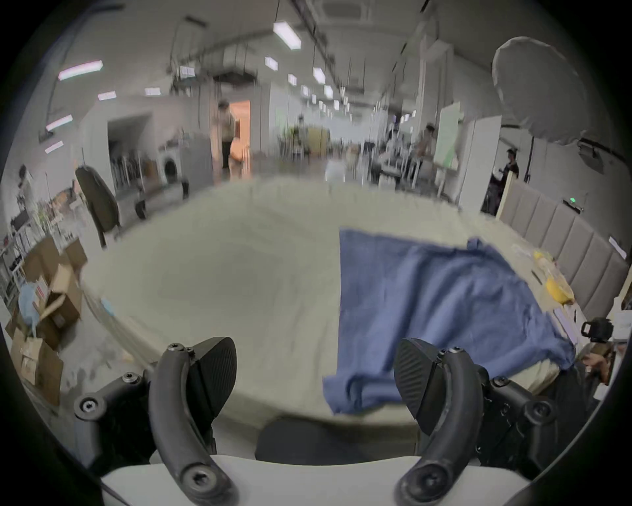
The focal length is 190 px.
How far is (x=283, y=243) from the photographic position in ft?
1.517

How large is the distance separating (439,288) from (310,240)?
332mm

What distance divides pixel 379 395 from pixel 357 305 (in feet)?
0.515

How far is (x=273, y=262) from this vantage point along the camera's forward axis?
1.304 ft

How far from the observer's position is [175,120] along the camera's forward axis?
4184mm

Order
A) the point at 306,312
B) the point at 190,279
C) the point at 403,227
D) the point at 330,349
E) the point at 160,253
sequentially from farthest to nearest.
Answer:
the point at 403,227 → the point at 160,253 → the point at 190,279 → the point at 306,312 → the point at 330,349

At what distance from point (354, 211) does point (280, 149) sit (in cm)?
670.4

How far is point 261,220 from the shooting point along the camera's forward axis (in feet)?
1.869

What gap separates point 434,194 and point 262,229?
427.1 centimetres

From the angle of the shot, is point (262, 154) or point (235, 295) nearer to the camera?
point (235, 295)

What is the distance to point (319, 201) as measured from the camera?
0.758 meters

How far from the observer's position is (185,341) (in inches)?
8.76

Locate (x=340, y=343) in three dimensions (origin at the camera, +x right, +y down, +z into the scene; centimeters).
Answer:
(3.4, 12.9, 25.0)

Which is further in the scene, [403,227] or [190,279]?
[403,227]

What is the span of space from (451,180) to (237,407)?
473.0 cm

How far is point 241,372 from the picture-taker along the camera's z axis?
0.658 feet

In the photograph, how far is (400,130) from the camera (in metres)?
3.118

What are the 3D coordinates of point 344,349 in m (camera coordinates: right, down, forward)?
(0.040, 0.135, 0.243)

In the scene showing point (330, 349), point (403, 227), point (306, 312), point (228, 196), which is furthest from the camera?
point (228, 196)

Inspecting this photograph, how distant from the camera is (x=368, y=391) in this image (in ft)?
0.620

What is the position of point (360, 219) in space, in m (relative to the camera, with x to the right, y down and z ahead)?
(0.151, -0.115, 0.619)

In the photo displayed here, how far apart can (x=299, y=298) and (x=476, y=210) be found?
131.46 inches

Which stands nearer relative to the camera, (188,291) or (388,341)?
(388,341)
